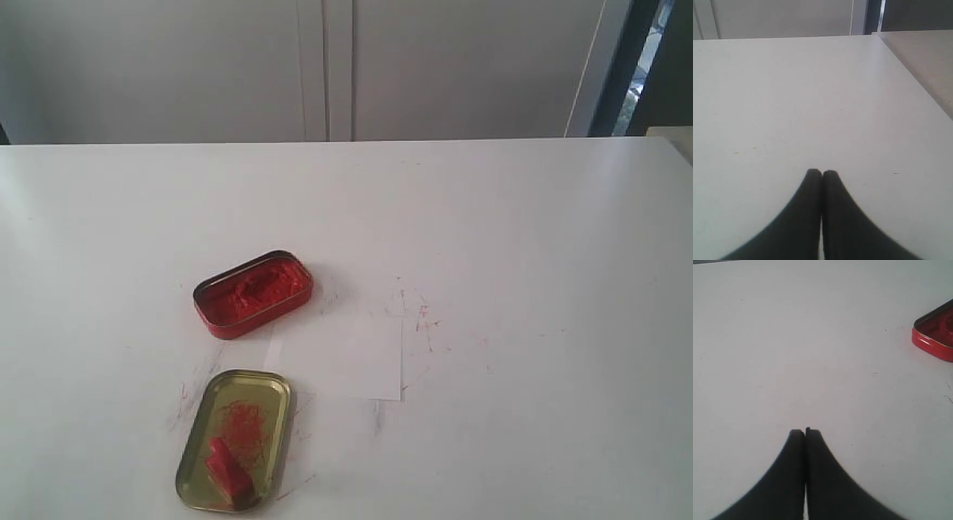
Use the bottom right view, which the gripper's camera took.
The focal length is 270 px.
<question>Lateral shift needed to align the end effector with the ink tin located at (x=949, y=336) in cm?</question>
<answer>Right by 19.3 cm</answer>
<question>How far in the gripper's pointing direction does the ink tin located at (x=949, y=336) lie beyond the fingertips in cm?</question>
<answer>About 25.0 cm</answer>
